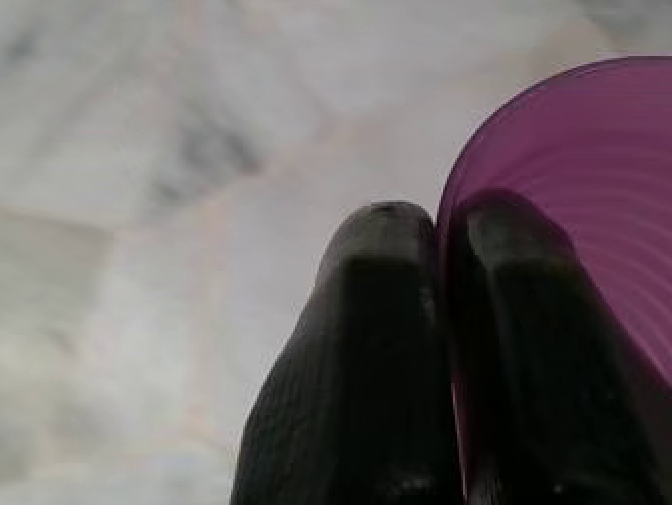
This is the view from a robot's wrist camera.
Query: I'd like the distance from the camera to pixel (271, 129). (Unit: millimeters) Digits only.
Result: 771
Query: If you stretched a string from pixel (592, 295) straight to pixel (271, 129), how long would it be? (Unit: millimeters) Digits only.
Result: 715
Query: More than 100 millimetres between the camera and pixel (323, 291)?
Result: No.
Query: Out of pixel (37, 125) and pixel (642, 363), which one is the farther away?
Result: pixel (37, 125)
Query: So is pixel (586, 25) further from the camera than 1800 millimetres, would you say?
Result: No.
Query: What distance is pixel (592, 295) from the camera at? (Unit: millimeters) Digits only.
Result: 71
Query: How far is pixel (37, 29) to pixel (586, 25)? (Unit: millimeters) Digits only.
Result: 549
